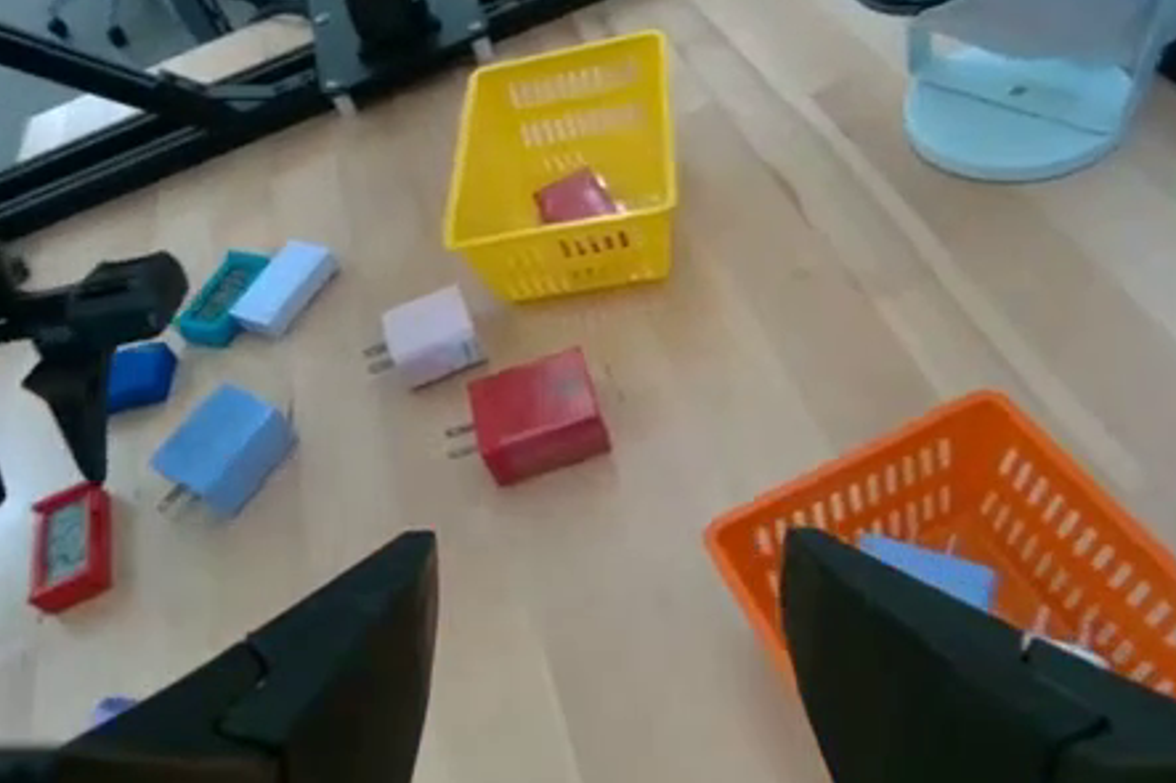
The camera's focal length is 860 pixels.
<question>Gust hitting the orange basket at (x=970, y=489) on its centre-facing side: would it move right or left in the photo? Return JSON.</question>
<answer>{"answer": "right"}</answer>
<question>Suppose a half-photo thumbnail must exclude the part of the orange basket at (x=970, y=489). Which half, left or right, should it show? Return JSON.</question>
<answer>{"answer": "left"}</answer>
